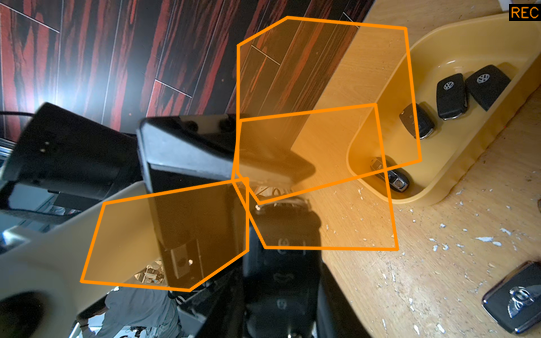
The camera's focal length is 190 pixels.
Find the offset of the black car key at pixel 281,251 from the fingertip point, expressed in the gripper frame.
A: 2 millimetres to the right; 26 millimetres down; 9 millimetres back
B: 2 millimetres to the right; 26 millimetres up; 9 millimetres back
B: 2 millimetres to the right; 26 millimetres up; 9 millimetres back
